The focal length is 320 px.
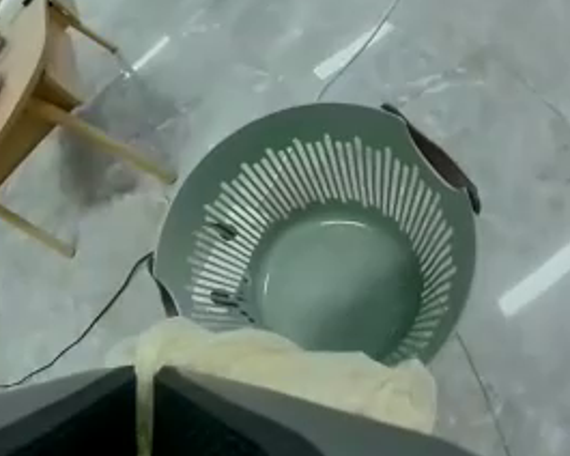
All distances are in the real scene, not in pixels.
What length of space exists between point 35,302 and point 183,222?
86.0 cm

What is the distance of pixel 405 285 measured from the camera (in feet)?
1.87

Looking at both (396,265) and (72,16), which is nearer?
(396,265)

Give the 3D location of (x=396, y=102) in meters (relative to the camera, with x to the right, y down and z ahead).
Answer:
(0.250, -0.261, 0.712)

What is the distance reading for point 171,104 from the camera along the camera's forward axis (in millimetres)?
941

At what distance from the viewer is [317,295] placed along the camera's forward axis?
0.62m

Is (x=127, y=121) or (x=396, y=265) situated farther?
(x=127, y=121)

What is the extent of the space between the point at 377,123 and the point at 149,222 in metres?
0.65

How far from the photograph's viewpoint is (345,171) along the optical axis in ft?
1.68

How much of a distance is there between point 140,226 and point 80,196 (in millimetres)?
343

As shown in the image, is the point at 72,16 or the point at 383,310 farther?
the point at 72,16

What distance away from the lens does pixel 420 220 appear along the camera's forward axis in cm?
46.7

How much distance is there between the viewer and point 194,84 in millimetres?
932

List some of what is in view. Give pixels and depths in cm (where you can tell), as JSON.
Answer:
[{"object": "basket", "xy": [209, 209], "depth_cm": 47.9}, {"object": "cloth", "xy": [297, 371]}]

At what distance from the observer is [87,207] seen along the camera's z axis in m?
0.93

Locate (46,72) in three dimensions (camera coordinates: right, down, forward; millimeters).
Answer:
(-418, -299, 451)

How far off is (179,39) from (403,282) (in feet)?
3.43

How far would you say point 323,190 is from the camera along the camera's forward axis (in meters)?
0.58
